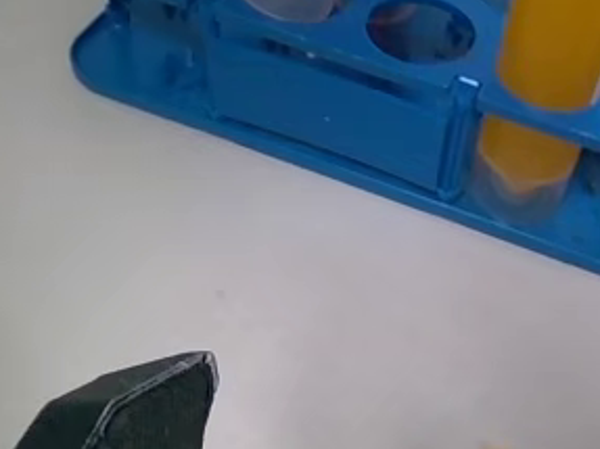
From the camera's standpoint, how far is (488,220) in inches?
8.91

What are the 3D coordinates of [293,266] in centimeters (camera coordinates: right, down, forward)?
(-0.1, 1.1, 22.4)

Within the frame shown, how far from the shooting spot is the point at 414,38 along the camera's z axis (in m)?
0.225

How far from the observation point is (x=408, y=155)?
0.733 ft

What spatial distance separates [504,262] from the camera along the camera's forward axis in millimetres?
225

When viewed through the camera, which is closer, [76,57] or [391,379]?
[391,379]

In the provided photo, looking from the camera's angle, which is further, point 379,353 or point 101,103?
point 101,103

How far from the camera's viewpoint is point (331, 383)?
19.9 centimetres

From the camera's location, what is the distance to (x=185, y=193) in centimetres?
24.1

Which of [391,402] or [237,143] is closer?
[391,402]

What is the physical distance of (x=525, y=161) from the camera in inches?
8.33

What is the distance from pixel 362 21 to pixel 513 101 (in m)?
0.045

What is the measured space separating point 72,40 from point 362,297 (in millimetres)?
131

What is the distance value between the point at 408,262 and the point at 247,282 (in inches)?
1.71

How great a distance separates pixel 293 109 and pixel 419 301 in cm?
6.2

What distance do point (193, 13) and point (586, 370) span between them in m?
0.134

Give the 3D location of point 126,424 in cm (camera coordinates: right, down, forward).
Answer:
(-1.5, 1.8, 7.6)

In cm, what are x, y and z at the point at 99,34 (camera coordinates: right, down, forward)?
(-6.0, -5.7, 27.2)

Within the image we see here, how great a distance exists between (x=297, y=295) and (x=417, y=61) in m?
0.068

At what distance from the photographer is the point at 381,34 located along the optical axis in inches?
8.78

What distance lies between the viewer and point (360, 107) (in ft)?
0.723
